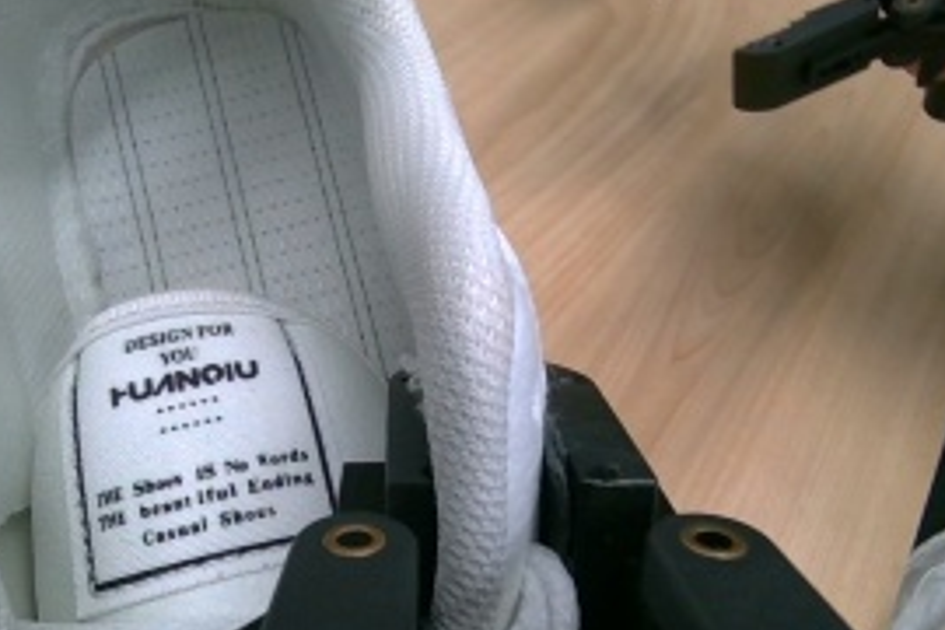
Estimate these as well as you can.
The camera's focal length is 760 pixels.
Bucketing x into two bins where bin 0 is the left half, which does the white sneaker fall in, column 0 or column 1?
column 0
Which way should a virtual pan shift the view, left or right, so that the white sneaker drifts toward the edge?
right
